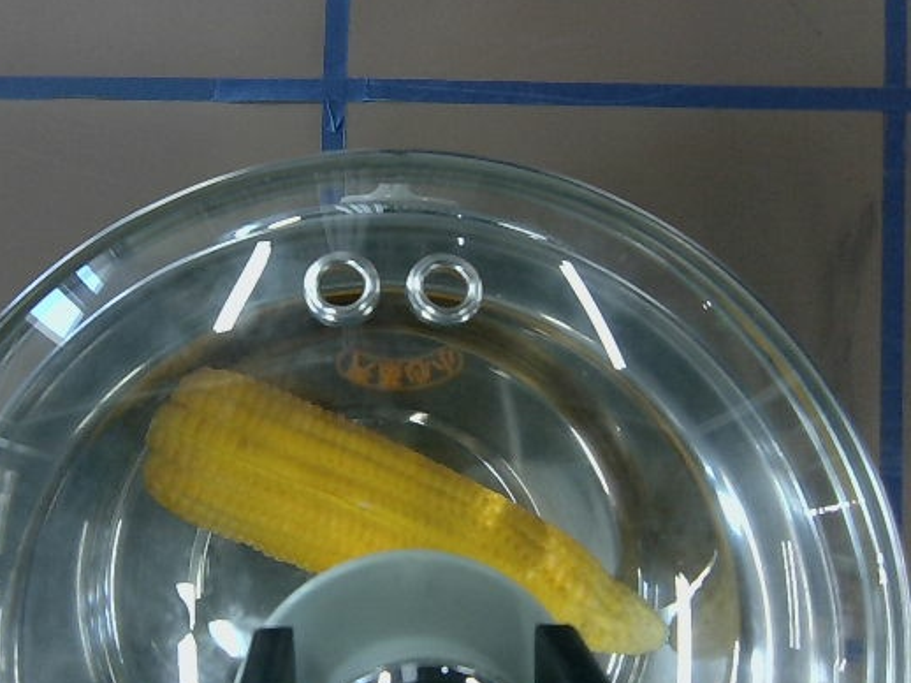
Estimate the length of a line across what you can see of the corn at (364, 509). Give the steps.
Actual size ~ 16.6 cm
Endpoints: (154, 422), (665, 635)
Size in pixels = sqrt((665 - 154)**2 + (635 - 422)**2) = 554 px
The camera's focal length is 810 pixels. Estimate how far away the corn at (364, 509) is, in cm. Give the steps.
Distance = focal length * actual size / size in pixels = 810 * 16.6 / 554 = 24.3 cm
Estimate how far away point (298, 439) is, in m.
0.25
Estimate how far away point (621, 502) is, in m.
0.25
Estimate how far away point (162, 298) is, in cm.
21.6
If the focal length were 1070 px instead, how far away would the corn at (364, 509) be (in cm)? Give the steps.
Distance = focal length * actual size / size in pixels = 1070 * 16.6 / 554 = 32.1 cm
